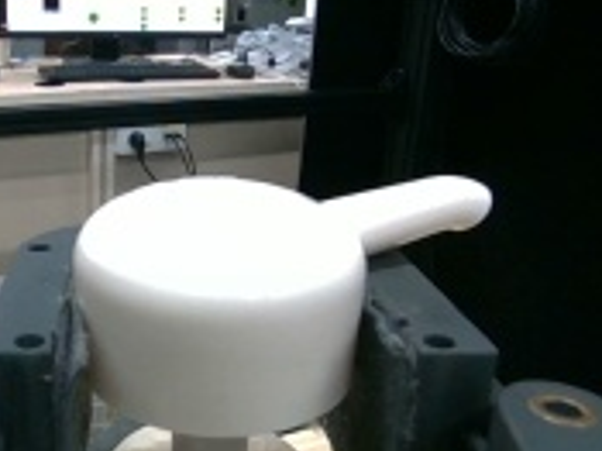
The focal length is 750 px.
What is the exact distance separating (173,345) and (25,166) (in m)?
1.617

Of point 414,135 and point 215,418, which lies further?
point 414,135

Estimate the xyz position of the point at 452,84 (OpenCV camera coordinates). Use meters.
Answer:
(0.263, -0.255, 1.442)

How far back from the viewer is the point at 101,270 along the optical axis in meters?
0.078

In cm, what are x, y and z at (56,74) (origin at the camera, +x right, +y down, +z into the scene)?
(-56.3, -35.3, 166.4)

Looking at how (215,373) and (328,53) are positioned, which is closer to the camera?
(215,373)

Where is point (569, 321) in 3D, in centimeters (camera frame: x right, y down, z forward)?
(44.0, 16.4, 137.8)

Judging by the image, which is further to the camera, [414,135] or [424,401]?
[414,135]

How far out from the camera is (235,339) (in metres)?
0.075

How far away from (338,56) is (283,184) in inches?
23.00

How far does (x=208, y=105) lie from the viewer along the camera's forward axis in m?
1.239

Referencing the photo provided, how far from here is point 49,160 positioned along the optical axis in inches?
63.19

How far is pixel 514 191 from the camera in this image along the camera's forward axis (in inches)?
55.84

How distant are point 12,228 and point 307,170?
676 millimetres

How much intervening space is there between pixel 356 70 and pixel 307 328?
1.397 metres

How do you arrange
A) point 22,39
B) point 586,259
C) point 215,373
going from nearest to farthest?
point 215,373 → point 586,259 → point 22,39

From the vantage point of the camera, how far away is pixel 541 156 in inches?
53.94

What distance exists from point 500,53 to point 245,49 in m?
0.881

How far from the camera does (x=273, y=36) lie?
2.051 meters

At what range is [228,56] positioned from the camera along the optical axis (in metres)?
2.121

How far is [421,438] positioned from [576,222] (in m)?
1.331

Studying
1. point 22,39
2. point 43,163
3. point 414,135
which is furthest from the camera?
point 22,39

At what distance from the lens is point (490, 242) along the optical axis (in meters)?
1.467
